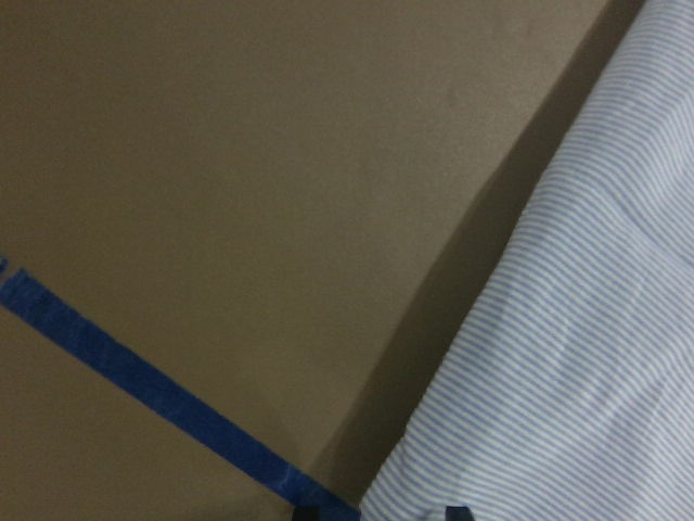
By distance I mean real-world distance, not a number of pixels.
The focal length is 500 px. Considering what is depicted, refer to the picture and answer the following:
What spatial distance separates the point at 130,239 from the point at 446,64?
0.369 ft

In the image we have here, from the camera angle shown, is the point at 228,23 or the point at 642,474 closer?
the point at 228,23

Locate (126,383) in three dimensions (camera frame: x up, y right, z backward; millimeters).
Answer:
(-34, -63, -143)

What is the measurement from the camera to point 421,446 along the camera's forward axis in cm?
15.8

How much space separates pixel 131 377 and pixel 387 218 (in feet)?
0.296

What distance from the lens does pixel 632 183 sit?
17.8cm

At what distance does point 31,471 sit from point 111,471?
20mm

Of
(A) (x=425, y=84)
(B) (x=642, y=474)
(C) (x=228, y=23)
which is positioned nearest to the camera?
(C) (x=228, y=23)

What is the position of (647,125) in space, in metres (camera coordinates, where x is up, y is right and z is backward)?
(0.049, 0.108, -0.180)

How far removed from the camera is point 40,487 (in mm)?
138

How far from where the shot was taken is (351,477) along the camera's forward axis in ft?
0.555

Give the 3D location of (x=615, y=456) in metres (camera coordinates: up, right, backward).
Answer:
(-0.070, 0.097, -0.181)

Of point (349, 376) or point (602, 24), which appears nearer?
point (349, 376)

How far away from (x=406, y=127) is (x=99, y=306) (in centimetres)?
10.6

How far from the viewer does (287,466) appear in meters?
0.161

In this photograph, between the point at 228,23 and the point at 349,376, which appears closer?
the point at 228,23

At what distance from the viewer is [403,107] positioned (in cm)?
16.2

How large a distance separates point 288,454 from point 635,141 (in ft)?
0.526

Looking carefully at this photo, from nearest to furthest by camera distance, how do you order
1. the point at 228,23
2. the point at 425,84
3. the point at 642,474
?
1. the point at 228,23
2. the point at 425,84
3. the point at 642,474

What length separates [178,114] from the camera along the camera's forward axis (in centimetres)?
14.0

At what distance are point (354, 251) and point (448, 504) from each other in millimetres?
84

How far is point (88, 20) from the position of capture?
131mm

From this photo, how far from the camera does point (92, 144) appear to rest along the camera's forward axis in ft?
0.440
